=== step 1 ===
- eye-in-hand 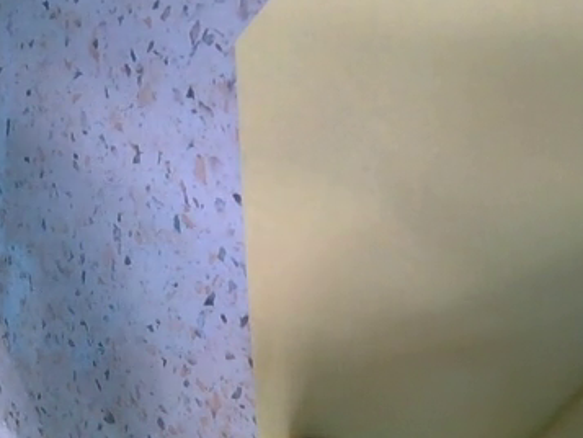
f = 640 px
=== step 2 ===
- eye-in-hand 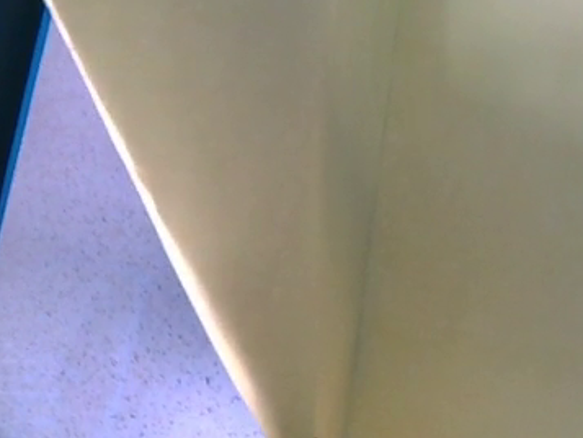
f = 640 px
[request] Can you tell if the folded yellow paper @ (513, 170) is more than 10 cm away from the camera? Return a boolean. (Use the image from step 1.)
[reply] False
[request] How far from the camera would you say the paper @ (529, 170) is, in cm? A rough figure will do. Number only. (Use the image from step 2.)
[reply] 19
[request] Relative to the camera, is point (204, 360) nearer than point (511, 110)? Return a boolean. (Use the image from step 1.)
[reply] False
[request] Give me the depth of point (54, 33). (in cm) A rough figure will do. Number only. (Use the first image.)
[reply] 14
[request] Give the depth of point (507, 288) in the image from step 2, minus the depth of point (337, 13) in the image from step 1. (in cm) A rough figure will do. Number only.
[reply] 10
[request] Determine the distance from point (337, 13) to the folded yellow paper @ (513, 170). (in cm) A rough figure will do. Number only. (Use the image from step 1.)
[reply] 3
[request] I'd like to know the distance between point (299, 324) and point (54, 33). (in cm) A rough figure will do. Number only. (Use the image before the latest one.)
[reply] 9
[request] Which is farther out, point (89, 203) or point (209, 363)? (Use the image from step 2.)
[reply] point (89, 203)
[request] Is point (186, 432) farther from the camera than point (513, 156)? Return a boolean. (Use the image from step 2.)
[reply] True
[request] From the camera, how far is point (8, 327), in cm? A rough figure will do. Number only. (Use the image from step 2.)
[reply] 59
